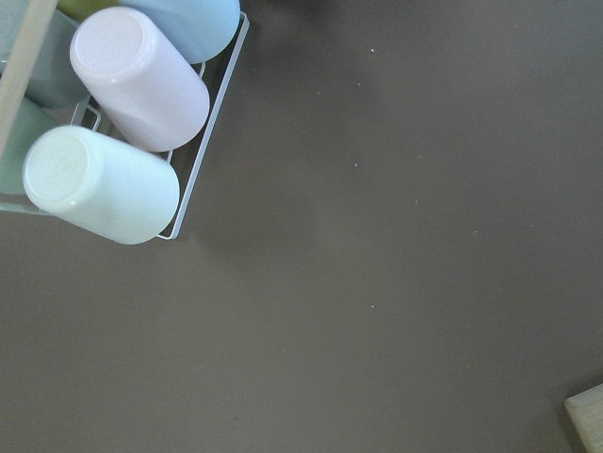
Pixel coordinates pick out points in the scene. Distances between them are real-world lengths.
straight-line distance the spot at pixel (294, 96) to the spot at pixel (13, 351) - 366 mm.
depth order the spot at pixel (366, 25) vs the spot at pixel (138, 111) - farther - The spot at pixel (366, 25).
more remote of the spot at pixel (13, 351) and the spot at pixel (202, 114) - The spot at pixel (13, 351).
